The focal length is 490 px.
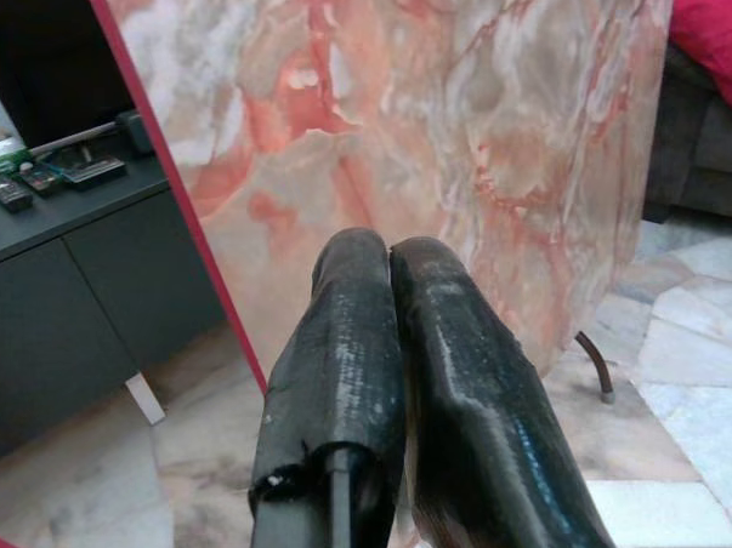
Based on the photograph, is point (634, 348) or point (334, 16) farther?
point (634, 348)

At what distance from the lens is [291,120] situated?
309mm

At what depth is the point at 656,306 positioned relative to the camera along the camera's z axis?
49.13 inches

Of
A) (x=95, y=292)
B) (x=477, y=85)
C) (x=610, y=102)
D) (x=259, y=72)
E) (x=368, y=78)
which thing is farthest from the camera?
(x=95, y=292)

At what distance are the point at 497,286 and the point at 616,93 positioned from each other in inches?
14.46

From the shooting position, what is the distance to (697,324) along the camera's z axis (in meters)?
1.183

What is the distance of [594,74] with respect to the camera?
0.632m

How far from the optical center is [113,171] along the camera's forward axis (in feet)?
2.949

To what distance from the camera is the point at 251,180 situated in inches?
11.84

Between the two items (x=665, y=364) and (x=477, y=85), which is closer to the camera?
(x=477, y=85)

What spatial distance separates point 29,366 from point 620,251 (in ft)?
3.570

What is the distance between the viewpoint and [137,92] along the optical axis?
0.247 meters

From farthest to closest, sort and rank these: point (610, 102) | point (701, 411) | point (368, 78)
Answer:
point (701, 411) > point (610, 102) > point (368, 78)

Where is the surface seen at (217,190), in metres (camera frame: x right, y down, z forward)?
(-0.087, -0.049, 0.287)

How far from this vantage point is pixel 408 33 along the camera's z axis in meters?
0.363

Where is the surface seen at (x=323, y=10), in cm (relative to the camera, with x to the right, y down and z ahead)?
(-2.7, -16.4, 30.4)

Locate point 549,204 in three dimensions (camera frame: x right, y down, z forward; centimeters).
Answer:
(23.6, -9.0, 63.3)

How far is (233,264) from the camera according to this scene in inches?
12.15

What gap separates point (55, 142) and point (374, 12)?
0.890 m

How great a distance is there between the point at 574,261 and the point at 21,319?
2.941 ft

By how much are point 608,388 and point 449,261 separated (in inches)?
42.37

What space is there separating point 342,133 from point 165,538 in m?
0.901

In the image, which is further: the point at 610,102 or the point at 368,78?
the point at 610,102
